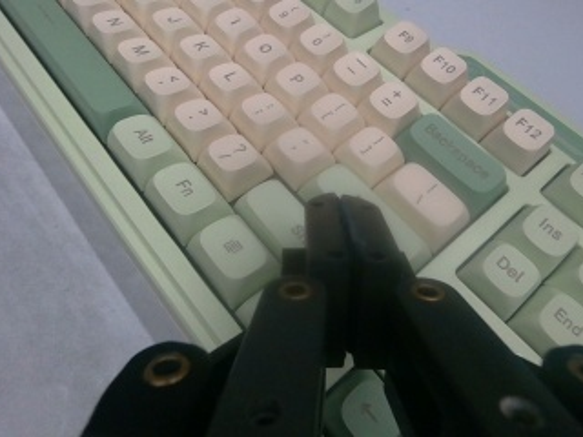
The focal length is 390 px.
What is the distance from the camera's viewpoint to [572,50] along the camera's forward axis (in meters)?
0.229

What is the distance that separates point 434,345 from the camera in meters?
0.058

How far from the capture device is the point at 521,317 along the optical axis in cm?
10.6

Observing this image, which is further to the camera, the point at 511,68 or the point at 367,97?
the point at 511,68

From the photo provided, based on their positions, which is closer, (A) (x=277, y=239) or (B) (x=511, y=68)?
(A) (x=277, y=239)

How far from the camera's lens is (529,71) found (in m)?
0.212

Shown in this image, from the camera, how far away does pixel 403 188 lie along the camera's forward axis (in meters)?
0.119

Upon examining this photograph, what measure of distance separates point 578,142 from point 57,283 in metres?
0.184

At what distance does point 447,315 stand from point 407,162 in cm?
7.4

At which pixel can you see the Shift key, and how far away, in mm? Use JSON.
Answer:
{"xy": [272, 212], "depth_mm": 111}

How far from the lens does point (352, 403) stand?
8.2 cm

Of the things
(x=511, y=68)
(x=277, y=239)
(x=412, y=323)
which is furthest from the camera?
(x=511, y=68)

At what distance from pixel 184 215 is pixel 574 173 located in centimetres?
12.0

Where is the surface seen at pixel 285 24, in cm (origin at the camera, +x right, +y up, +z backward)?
(-0.2, 7.4, -15.0)

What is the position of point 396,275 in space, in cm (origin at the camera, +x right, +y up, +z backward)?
(2.0, -1.1, -7.4)

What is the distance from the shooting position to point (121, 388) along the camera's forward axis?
0.179 ft

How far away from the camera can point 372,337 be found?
75 millimetres

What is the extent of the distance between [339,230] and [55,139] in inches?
4.07
